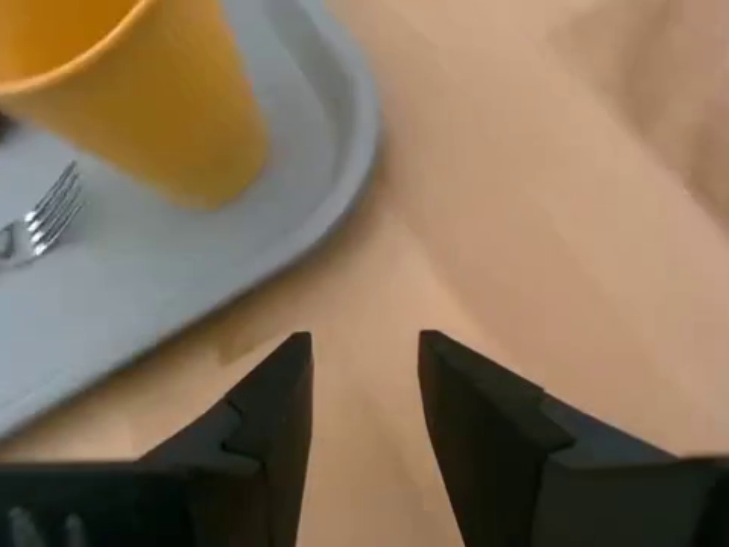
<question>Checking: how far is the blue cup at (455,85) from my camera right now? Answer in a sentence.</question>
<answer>I don't see any blue cup in this image.</answer>
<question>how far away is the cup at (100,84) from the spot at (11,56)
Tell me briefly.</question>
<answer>~1.9 inches</answer>
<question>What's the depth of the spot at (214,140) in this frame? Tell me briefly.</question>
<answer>About 6.6 inches from the camera.</answer>
